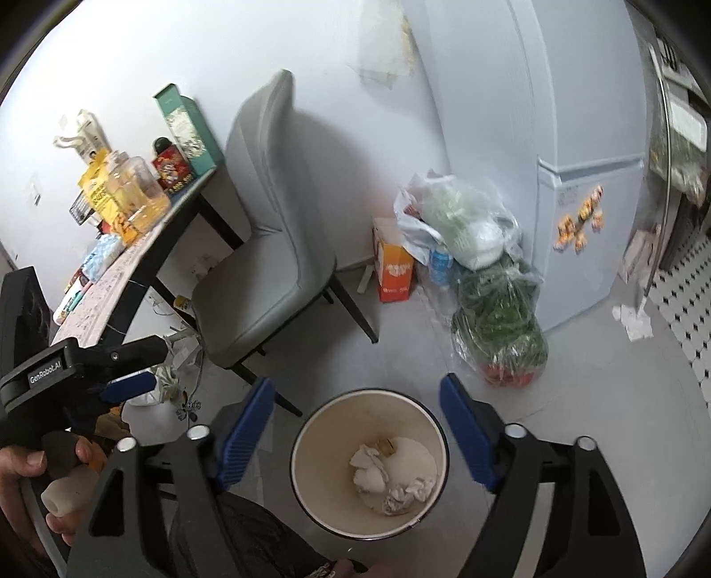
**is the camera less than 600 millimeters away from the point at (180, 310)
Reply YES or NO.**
NO

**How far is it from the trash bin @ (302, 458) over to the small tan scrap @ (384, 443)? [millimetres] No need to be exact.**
Close to 230 millimeters.

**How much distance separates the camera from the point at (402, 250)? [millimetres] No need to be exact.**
It's 889 millimeters away.

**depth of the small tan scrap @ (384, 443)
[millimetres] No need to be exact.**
Somewhere near 554 millimeters.

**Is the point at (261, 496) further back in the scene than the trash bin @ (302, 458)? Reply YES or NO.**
YES

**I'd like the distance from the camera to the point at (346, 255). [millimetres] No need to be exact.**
The camera is 1144 millimeters from the point at (346, 255).

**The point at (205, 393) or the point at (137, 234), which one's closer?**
Closer: the point at (137, 234)

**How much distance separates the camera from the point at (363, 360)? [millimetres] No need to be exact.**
Looks like 959 millimeters.

